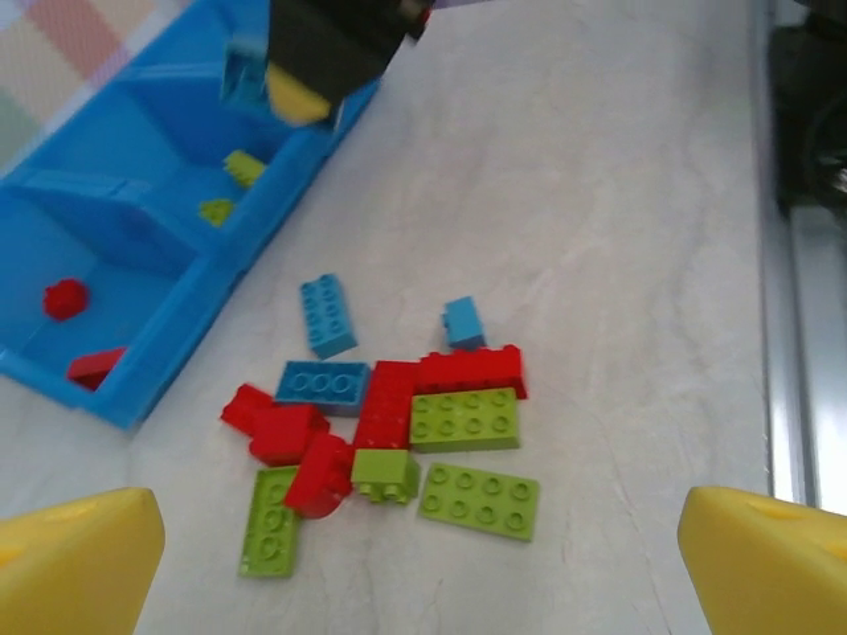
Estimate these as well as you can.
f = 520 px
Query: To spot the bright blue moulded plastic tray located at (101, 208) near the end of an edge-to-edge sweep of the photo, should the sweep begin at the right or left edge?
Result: right
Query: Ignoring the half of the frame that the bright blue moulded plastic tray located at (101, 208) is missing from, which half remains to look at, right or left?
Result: left
